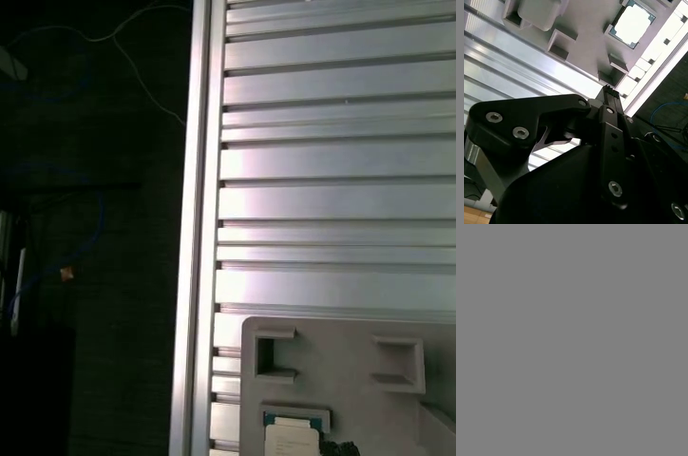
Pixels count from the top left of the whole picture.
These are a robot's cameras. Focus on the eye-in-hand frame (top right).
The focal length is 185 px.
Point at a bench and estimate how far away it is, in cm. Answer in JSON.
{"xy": [499, 79], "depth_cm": 34.2}
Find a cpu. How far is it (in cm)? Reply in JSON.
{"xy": [633, 22], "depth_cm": 27.0}
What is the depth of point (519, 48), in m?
0.311
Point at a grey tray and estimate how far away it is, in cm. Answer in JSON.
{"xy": [583, 28], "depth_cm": 28.8}
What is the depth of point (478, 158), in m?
0.077
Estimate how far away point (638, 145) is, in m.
0.100
